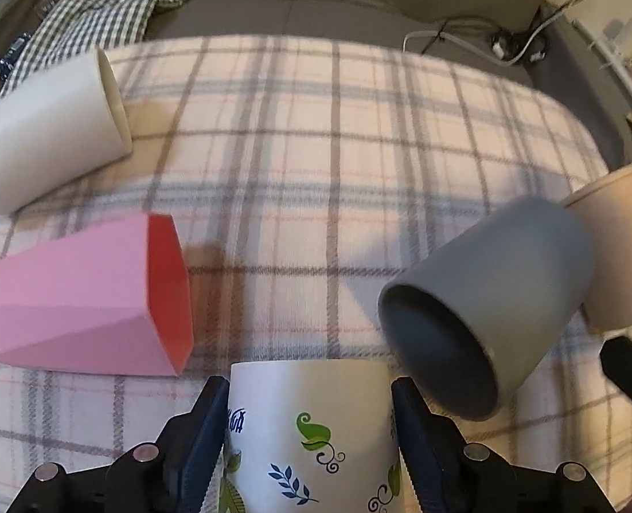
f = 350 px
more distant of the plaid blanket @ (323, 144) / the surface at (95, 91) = plaid blanket @ (323, 144)
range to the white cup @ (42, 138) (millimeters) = 133
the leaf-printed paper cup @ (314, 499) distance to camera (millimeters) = 74
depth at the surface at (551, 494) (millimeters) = 56
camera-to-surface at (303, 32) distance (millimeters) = 575
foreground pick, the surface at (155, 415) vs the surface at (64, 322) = surface at (64, 322)
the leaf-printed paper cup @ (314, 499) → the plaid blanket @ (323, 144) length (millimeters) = 191
